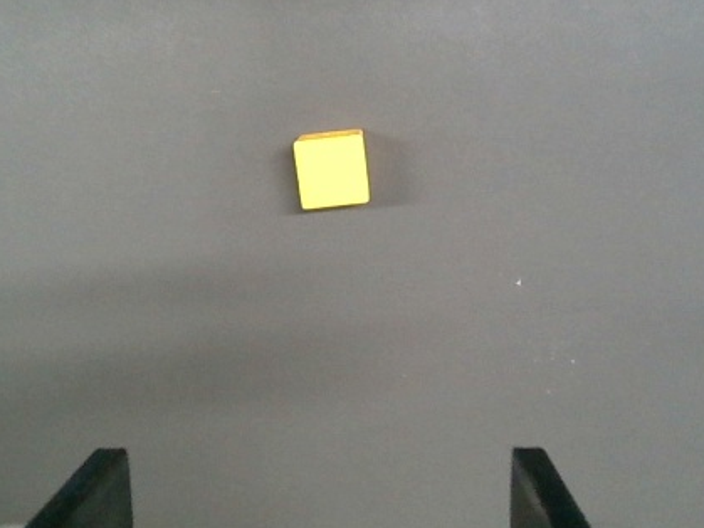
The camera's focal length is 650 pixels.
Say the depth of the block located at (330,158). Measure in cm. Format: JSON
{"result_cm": 47.9}

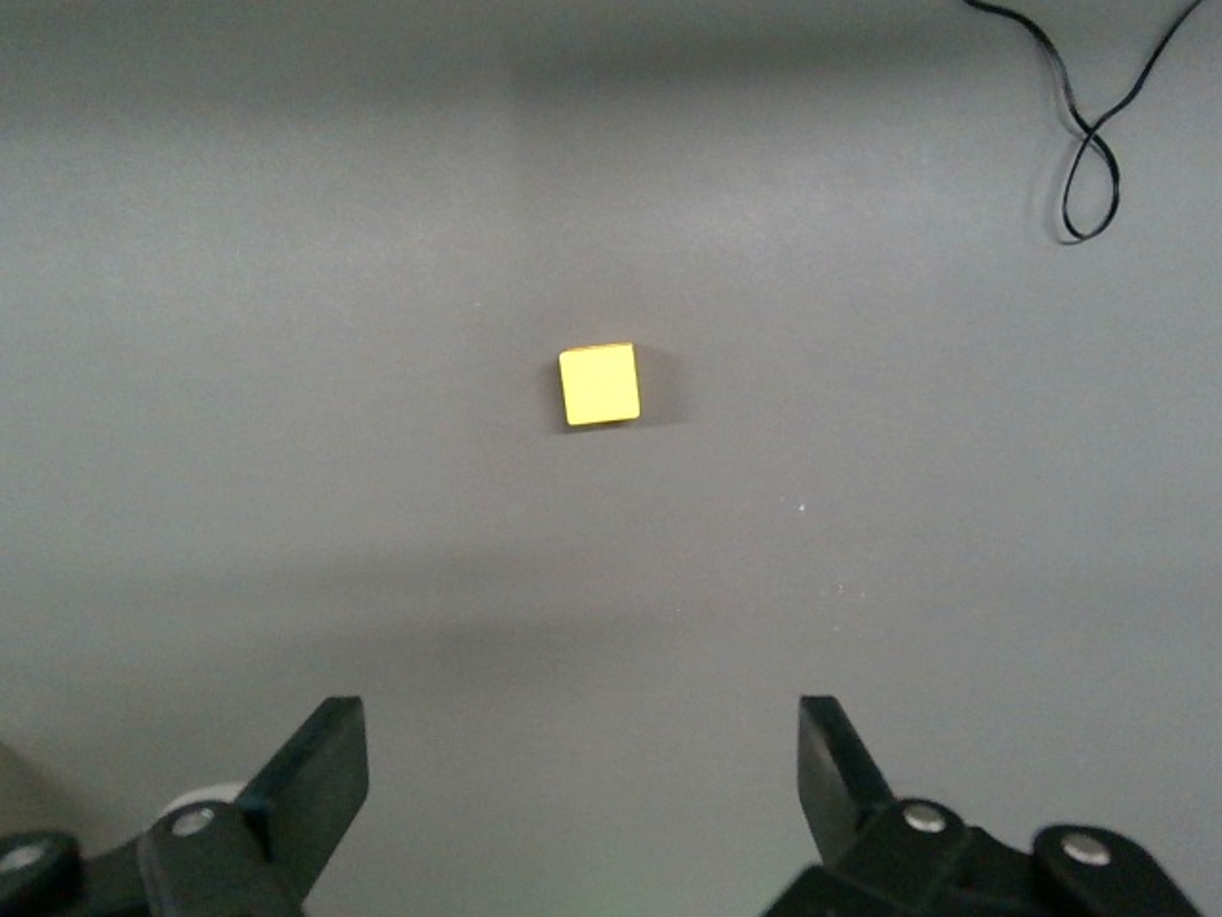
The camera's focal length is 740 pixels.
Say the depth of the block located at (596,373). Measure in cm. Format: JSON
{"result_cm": 51.4}

